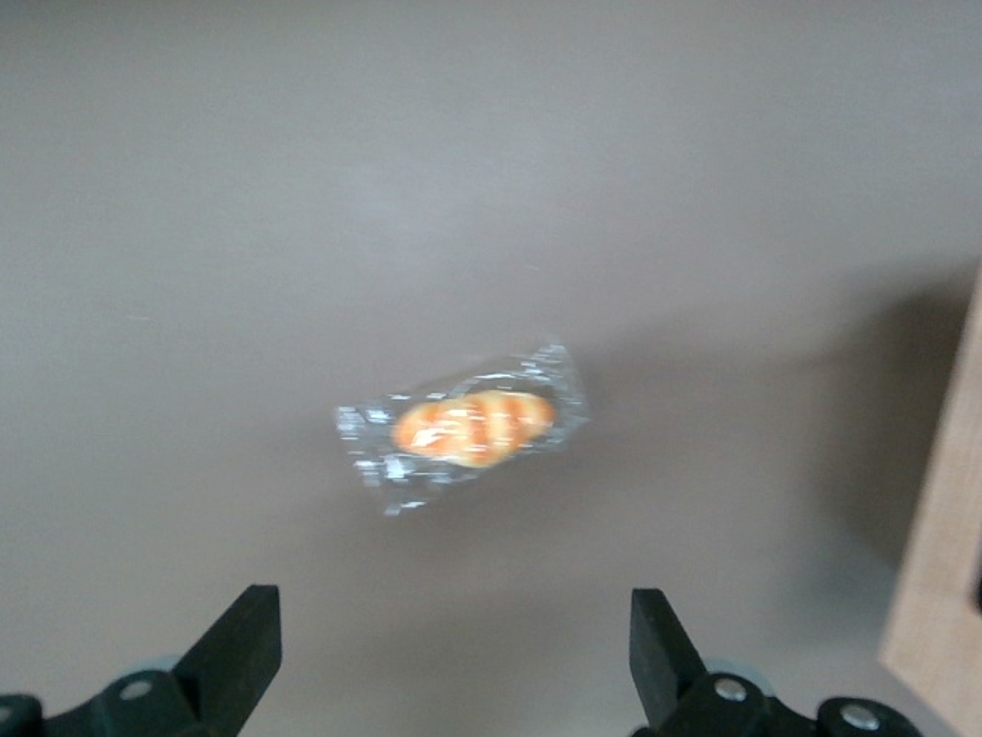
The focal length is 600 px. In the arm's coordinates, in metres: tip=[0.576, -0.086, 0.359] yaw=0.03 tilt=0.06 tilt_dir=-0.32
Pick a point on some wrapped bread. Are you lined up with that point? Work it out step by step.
Wrapped bread: pixel (465, 429)
Where the gripper would land: (456, 361)
Error right in the image ~ 0.006 m
Error up in the image ~ -0.053 m
Image right, in the arm's axes = (cos(yaw), sin(yaw)) = (cos(0.03), sin(0.03)) = (1.000, 0.030)
Image up, in the arm's axes = (-sin(yaw), cos(yaw)) = (-0.030, 1.000)
Move = error right * image right + error up * image up = 0.006 * (1.000, 0.030) + (-0.053) * (-0.030, 1.000) = (0.008, -0.053) m
New position = tip + move = (0.576, -0.086) + (0.008, -0.053) = (0.584, -0.139) m
Distance to move = sqrt(0.008**2 + (-0.053)**2) = 0.054 m
Lined up (within 0.02 m)? 0.054 >= 0.02, so no
